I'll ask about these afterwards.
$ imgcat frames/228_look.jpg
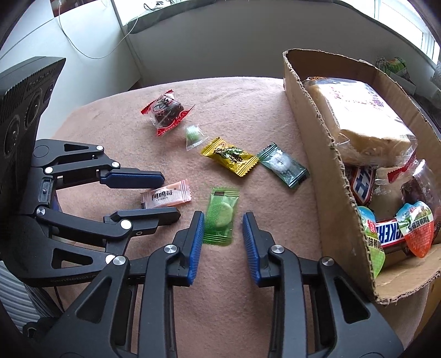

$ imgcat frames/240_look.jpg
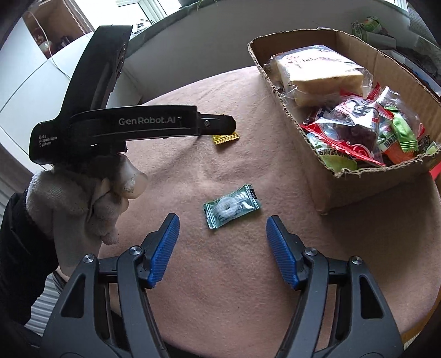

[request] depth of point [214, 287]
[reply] 11.2 cm.
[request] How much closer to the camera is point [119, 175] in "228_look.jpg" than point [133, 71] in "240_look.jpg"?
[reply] 54.0 cm.
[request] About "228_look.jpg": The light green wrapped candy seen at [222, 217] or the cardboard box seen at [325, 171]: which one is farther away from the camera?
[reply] The light green wrapped candy.
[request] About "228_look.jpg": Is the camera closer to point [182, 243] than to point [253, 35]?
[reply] Yes.
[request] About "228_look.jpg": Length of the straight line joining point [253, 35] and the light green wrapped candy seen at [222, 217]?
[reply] 65.6 cm.
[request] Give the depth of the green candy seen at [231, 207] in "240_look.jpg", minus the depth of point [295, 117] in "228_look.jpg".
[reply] -3.1 cm.
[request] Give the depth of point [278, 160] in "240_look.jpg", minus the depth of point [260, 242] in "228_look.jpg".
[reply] 6.7 cm.
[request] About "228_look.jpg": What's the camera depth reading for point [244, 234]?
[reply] 11.3 cm.
